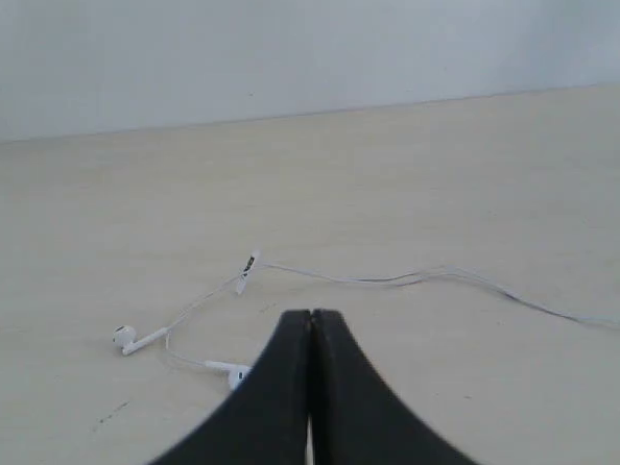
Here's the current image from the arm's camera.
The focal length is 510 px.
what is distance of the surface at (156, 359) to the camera 35.4 centimeters
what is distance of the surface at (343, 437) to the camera 7.0 centimeters
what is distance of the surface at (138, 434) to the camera 30.9 centimeters
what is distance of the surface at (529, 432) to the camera 29.1 centimeters
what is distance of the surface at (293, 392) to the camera 8.3 centimeters
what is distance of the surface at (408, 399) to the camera 31.3 centimeters
